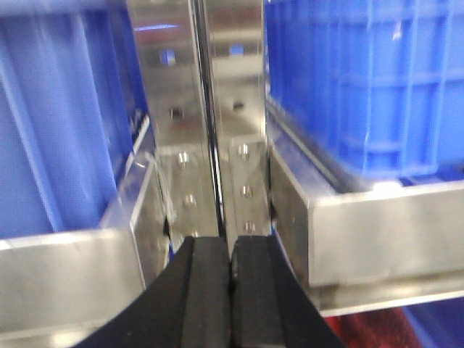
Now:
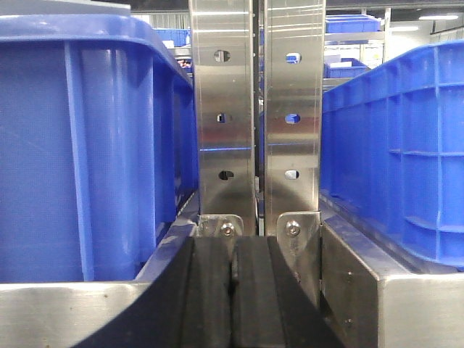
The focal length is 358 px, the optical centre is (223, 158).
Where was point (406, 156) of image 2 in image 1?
[342, 84]
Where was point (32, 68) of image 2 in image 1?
out of view
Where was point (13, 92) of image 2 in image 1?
out of view
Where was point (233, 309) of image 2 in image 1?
on the gripper
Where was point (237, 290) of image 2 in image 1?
on the gripper
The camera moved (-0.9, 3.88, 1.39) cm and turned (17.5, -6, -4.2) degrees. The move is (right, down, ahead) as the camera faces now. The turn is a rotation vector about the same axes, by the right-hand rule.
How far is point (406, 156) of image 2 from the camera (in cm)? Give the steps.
In image 1: (342, 84)
Lens distortion: small
Without the rotation = (342, 84) rotated by (-17.5, 6, 4.2) degrees = (385, 204)
Parallax in y = 204 - 156 = 48 px
Pixels from centre = 204 - 158 = 46 px
Depth = (focal length × move down - pixels from centre × move ahead) / parallax = (358 × 3.88 - 46 × 1.39) / 48 = (1389.04 - 63.94) / 48 = 1325.1 / 48 = 27.6 cm
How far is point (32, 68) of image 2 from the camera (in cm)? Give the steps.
In image 1: out of view, so can't triangulate
Depth ≈ 20.8 cm
